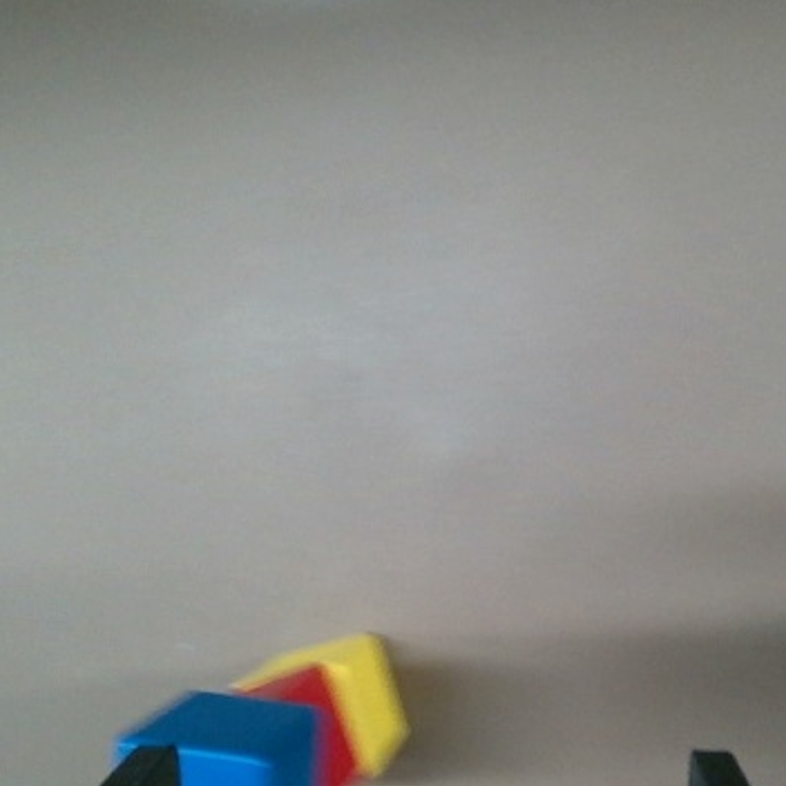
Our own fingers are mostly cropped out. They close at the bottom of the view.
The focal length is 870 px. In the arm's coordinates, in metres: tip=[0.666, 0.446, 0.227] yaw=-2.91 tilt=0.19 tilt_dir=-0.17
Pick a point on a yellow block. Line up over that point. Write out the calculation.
Yellow block: at (353, 662)
Where the gripper would land: (563, 571)
Gap right in the image: about -0.086 m
Gap up in the image: about -0.035 m
Image right, in the arm's axes = (cos(yaw), sin(yaw)) = (cos(-2.91), sin(-2.91)) = (-0.973, -0.230)
Image up, in the arm's axes = (-sin(yaw), cos(yaw)) = (0.230, -0.973)
Move = gap right * image right + gap up * image up = -0.086 * (-0.973, -0.230) + (-0.035) * (0.230, -0.973) = (0.076, 0.054) m
Target = tip + move = (0.666, 0.446) + (0.076, 0.054) = (0.742, 0.500) m
Length of the move = sqrt(0.076^2 + 0.054^2) = 0.093 m
Lined up before moving (within 0.02 m)? 0.093 >= 0.02, so no
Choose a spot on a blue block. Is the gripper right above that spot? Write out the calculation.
Blue block: at (244, 746)
Where the gripper would land: (563, 571)
Gap right in the image: about -0.082 m
Gap up in the image: about -0.030 m
Image right, in the arm's axes = (cos(yaw), sin(yaw)) = (cos(-2.91), sin(-2.91)) = (-0.973, -0.230)
Image up, in the arm's axes = (-sin(yaw), cos(yaw)) = (0.230, -0.973)
Move = gap right * image right + gap up * image up = -0.082 * (-0.973, -0.230) + (-0.030) * (0.230, -0.973) = (0.073, 0.048) m
Target = tip + move = (0.666, 0.446) + (0.073, 0.048) = (0.739, 0.494) m
Length of the move = sqrt(0.073^2 + 0.048^2) = 0.087 m
Lined up (within 0.02 m)? 0.087 >= 0.02, so no
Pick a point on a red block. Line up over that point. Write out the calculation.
Red block: at (304, 688)
Where the gripper would land: (563, 571)
Gap right in the image: about -0.090 m
Gap up in the image: about -0.032 m
Image right, in the arm's axes = (cos(yaw), sin(yaw)) = (cos(-2.91), sin(-2.91)) = (-0.973, -0.230)
Image up, in the arm's axes = (-sin(yaw), cos(yaw)) = (0.230, -0.973)
Move = gap right * image right + gap up * image up = -0.090 * (-0.973, -0.230) + (-0.032) * (0.230, -0.973) = (0.080, 0.052) m
Target = tip + move = (0.666, 0.446) + (0.080, 0.052) = (0.746, 0.498) m
Length of the move = sqrt(0.080^2 + 0.052^2) = 0.095 m
Lined up before moving (within 0.02 m)? 0.095 >= 0.02, so no
